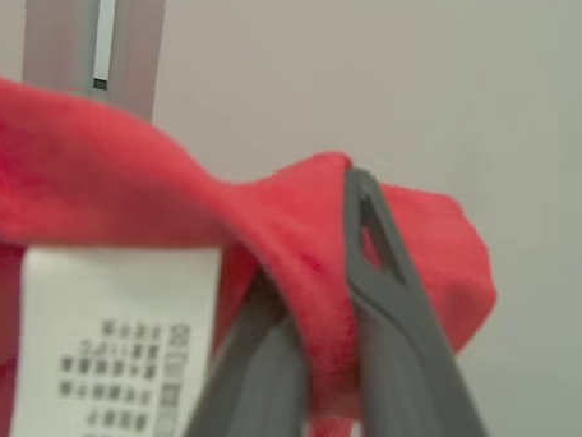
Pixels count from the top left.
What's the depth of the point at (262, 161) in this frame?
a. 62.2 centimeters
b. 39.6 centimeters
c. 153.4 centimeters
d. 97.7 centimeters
b.
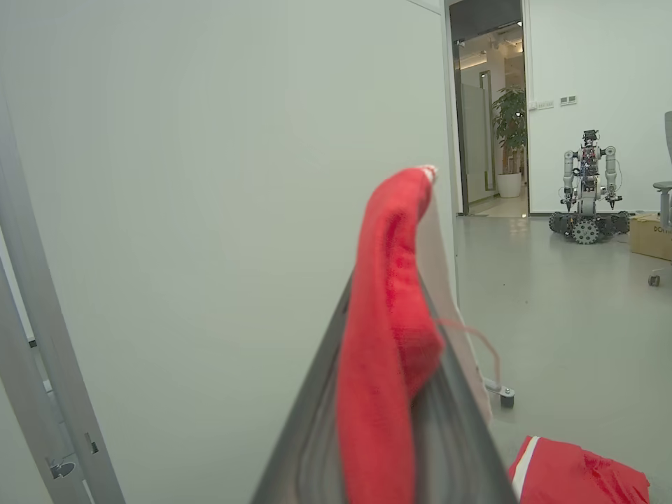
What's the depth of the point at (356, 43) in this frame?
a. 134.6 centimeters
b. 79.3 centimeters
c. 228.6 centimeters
b.
